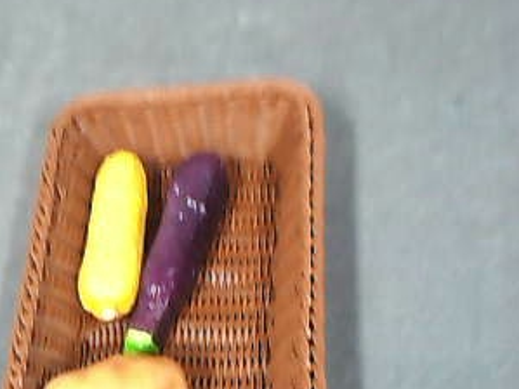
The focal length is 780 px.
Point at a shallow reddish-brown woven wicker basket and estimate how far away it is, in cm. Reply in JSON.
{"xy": [247, 341], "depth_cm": 51.9}
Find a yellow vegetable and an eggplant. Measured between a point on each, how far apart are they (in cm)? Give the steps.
Yellow vegetable: pixel (120, 202), depth ≈ 53.8 cm
Eggplant: pixel (200, 181), depth ≈ 52.8 cm
Gap in the image plane ≈ 5.6 cm
Depth gap = 53.8 - 52.8 = 1.0 cm
Straight-line distance = sqrt(gap in the image plane^2 + depth gap^2) = sqrt(5.6^2 + 1.0^2) = 5.7 cm
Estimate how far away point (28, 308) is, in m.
0.50
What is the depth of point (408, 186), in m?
0.56
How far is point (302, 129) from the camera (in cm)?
52.5
